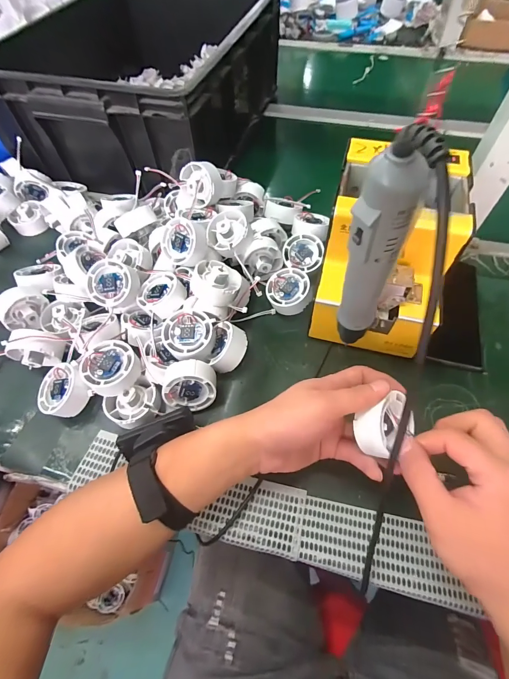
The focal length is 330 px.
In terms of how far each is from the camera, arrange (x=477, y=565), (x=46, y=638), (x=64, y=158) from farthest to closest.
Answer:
(x=64, y=158), (x=46, y=638), (x=477, y=565)

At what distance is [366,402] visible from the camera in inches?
9.88

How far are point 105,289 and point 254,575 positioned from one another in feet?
1.259

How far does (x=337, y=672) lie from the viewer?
0.372 m

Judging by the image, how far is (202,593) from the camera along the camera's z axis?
16.45 inches

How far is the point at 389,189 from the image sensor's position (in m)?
0.171

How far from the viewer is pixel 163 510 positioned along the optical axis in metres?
0.254

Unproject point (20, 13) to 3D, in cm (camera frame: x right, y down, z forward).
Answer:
(-45.2, -62.9, 63.9)

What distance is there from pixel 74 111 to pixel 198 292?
0.307 meters

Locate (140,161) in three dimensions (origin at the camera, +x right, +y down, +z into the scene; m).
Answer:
(-0.168, -0.263, 0.488)

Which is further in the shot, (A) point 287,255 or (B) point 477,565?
(A) point 287,255

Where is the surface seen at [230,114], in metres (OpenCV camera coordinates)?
(-0.040, -0.369, 0.540)

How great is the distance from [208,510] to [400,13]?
1312 mm

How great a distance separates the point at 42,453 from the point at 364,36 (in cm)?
119.5

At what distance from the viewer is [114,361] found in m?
0.341

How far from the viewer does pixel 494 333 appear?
40.0cm

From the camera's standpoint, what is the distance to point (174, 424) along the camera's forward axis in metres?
0.313

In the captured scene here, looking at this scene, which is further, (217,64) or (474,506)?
(217,64)

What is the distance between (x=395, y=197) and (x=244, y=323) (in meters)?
0.258

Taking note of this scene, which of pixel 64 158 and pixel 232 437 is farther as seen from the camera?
pixel 64 158

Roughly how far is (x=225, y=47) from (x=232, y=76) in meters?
0.071

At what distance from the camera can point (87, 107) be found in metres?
0.428

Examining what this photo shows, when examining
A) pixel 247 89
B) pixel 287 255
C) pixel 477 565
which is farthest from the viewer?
pixel 247 89
